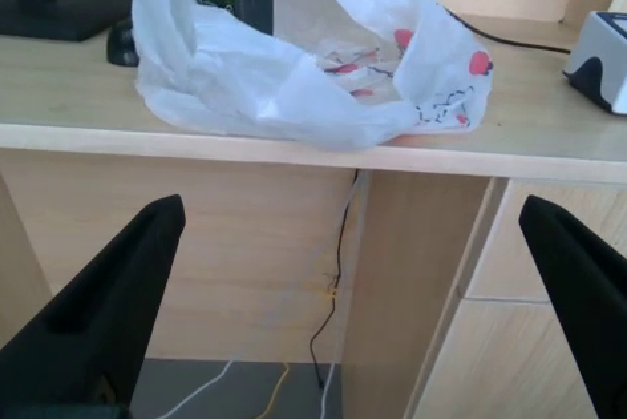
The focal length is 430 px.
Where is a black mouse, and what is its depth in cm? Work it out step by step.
Position in the image: (121, 53)
Endpoints: (116, 24), (124, 66)
Span in pixels = sqrt((124 - 116)**2 + (66 - 24)**2) = 43 px
Actual span ~ 3.8 cm
Depth = focal length * actual span / span in pixels = 430 * 3.8 / 43 = 38.0 cm
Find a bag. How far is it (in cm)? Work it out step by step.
Position in the image: (369, 71)
Endpoints: (140, 63), (492, 63)
Span in pixels = 492 - 140 = 352 px
Actual span ~ 28.8 cm
Depth = focal length * actual span / span in pixels = 430 * 28.8 / 352 = 35.2 cm
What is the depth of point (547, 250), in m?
0.114
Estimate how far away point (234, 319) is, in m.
1.030
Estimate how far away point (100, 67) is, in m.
0.393
